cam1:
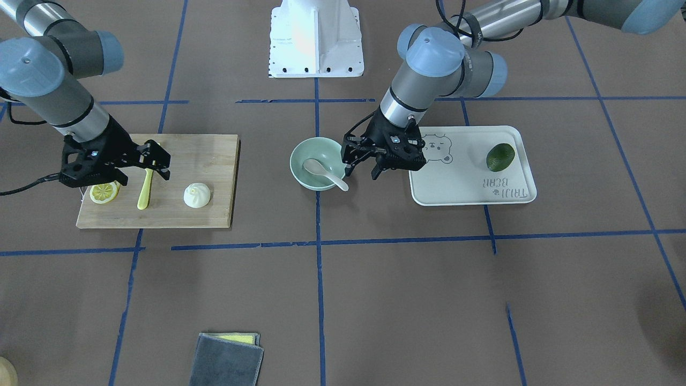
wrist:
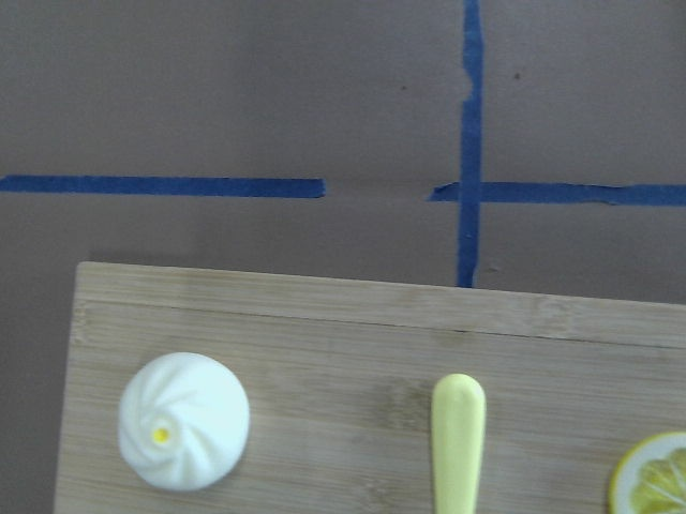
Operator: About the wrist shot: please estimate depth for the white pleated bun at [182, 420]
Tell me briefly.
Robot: Close to 0.207 m.
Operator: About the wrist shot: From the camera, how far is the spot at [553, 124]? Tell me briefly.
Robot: 0.240 m, roughly.
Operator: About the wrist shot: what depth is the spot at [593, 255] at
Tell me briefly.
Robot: 0.234 m, roughly.
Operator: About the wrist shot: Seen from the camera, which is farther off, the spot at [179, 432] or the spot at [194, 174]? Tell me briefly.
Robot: The spot at [194, 174] is the farther one.
